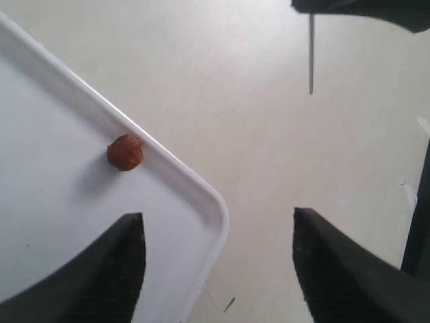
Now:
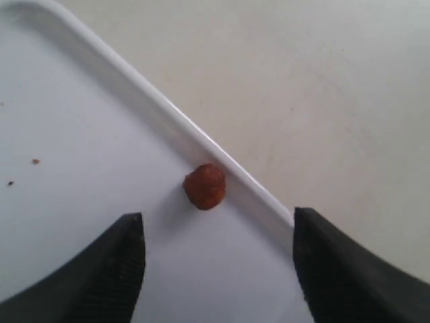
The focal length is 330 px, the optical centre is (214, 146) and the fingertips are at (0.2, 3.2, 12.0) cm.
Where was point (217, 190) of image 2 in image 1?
[137, 154]
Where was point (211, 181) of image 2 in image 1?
[133, 144]
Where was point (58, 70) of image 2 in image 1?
out of view
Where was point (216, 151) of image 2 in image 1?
[132, 126]
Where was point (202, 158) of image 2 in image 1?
[120, 131]
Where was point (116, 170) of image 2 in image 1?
[40, 145]
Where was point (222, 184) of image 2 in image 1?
[141, 150]
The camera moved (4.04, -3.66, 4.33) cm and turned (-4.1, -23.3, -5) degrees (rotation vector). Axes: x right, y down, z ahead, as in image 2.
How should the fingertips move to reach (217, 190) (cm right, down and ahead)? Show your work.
Same point in image 1: (137, 154)
Lens distortion: small
Corrected for the turn = (137, 154) rotated by (4.1, 23.3, 5) degrees = (274, 129)
Shift in y = 129 − 190 = -61 px
Pixels from centre = 129 − 146 = -17 px
Depth = (focal length × move down − pixels from centre × move ahead) ÷ shift = (330 × (-3.66) − (-17) × 4.33) ÷ (-61) = (-1207.8 − (-73.61)) ÷ (-61) = -1134.19 ÷ (-61) = 18.6 cm
Right of the camera = (x − centre x) × depth ÷ focal length = (217 − 214) × 18.6 ÷ 330 = 0.2 cm
Down from the camera = (y − centre y) × depth ÷ focal length = (190 − 146) × 18.6 ÷ 330 = 2.5 cm
Offset = (right, down, depth) − fingertips = (0.2, 2.5, 18.6) − (0.2, 3.2, 12.0) = (0.0, -0.7, 6.6) cm
Is that point where the fingertips would close? no
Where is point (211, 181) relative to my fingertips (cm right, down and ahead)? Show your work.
Same point in image 1: (133, 144)
Lens distortion: small
Corrected for the turn = (133, 144) rotated by (4.1, 23.3, 5) degrees = (271, 119)
Shift in y = 119 − 181 = -62 px
Pixels from centre = 119 − 146 = -27 px
Depth = (focal length × move down − pixels from centre × move ahead) ÷ shift = (330 × (-3.66) − (-27) × 4.33) ÷ (-62) = (-1207.8 − (-116.91)) ÷ (-62) = -1090.89 ÷ (-62) = 17.6 cm
Right of the camera = (x − centre x) × depth ÷ focal length = (211 − 214) × 17.6 ÷ 330 = -0.2 cm
Down from the camera = (y − centre y) × depth ÷ focal length = (181 − 146) × 17.6 ÷ 330 = 1.9 cm
Offset = (right, down, depth) − fingertips = (-0.2, 1.9, 17.6) − (0.2, 3.2, 12.0) = (-0.4, -1.3, 5.6) cm
Is that point where the fingertips would close? no
